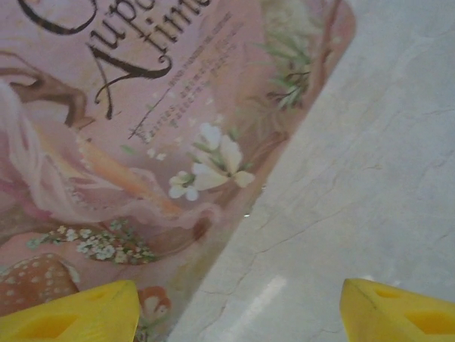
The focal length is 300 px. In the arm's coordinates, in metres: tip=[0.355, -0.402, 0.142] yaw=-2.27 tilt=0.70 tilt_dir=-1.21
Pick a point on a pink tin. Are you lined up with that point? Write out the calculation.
Pink tin: pixel (150, 113)
Where the gripper would land if lowered straight down: (209, 278)
Offset right in the picture ≈ -0.026 m
Offset up in the picture ≈ 0.066 m
Picture right, in the arm's axes = (cos(yaw), sin(yaw)) = (cos(-2.27), sin(-2.27)) = (-0.644, -0.765)
Picture up, in the arm's axes = (-sin(yaw), cos(yaw)) = (0.765, -0.644)
Move = offset right × picture right + offset up × picture up = -0.026 × (-0.644, -0.765) + 0.066 × (0.765, -0.644) = (0.067, -0.023) m
Goal = tip + move = (0.355, -0.402) + (0.067, -0.023) = (0.422, -0.425) m
Length of the move = √(0.067² + (-0.023)²) = 0.071 m
Lined up (within 0.02 m)? 0.071 ≥ 0.02, so no
